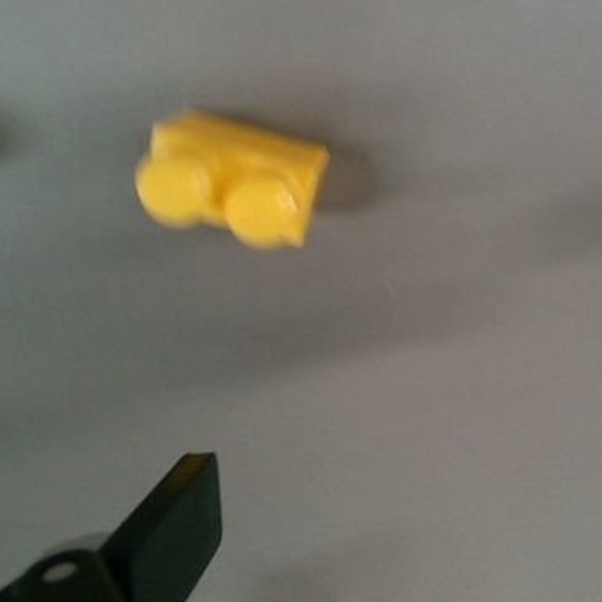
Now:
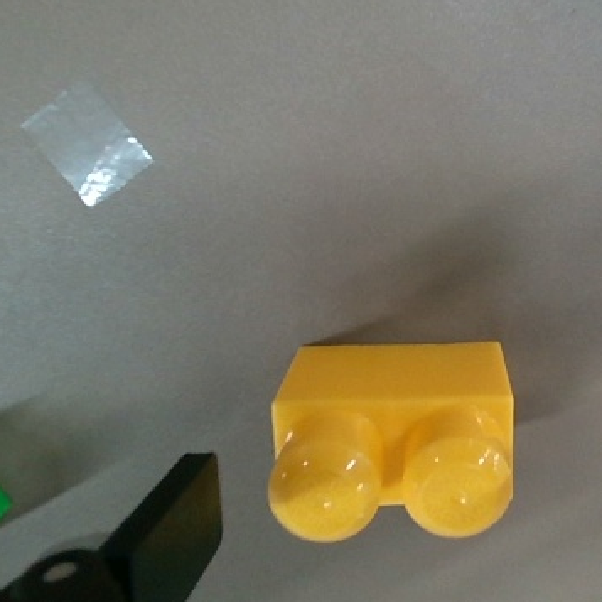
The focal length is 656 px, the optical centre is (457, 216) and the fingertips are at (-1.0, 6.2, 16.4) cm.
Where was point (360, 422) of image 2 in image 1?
[211, 156]
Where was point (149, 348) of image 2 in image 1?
[76, 75]
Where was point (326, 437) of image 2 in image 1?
[185, 157]
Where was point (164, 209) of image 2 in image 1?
out of view
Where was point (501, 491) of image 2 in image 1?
[288, 223]
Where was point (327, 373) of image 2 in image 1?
[199, 124]
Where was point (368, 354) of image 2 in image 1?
[232, 124]
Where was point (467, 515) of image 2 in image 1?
[260, 226]
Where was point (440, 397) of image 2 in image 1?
[271, 160]
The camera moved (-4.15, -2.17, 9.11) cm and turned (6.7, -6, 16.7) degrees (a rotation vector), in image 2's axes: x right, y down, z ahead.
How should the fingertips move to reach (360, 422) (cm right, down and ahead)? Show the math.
Match in image 1: (211, 156)
Lens distortion: small
Corrected for the turn = (211, 156) rotated by (-6.7, 6, -16.7) degrees = (290, 294)
Parallax in y = 294 − 422 = -128 px
Pixels from centre = 294 − 216 = 78 px
Depth = (focal length × move down − pixels from centre × move ahead) ÷ parallax = (656 × (-2.17) − 78 × 9.11) ÷ (-128) = (-1423.52 − 710.58) ÷ (-128) = -2134.1 ÷ (-128) = 16.7 cm
Right of the camera = (x − centre x) × depth ÷ focal length = (360 − 457) × 16.7 ÷ 656 = -2.5 cm
Down from the camera = (y − centre y) × depth ÷ focal length = (422 − 216) × 16.7 ÷ 656 = 5.2 cm
From the fingertips = (right, down, depth) − fingertips = (-2.5, 5.2, 16.7) − (-1.0, 6.2, 16.4) = (-1.5, -1.0, 0.3) cm
Would the fingertips close on that exact spot? maybe
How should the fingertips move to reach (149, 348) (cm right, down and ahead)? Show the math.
Match in image 1: (76, 75)
Lens distortion: small
Corrected for the turn = (76, 75) rotated by (-6.7, 6, -16.7) degrees = (153, 256)
Parallax in y = 256 − 348 = -92 px
Pixels from centre = 256 − 216 = 40 px
Depth = (focal length × move down − pixels from centre × move ahead) ÷ parallax = (656 × (-2.17) − 40 × 9.11) ÷ (-92) = (-1423.52 − 364.4) ÷ (-92) = -1787.92 ÷ (-92) = 19.4 cm
Right of the camera = (x − centre x) × depth ÷ focal length = (149 − 457) × 19.4 ÷ 656 = -9.1 cm
Down from the camera = (y − centre y) × depth ÷ focal length = (348 − 216) × 19.4 ÷ 656 = 3.9 cm
From the fingertips = (right, down, depth) − fingertips = (-9.1, 3.9, 19.4) − (-1.0, 6.2, 16.4) = (-8.1, -2.3, 3.0) cm
Would the fingertips close on that exact spot? no
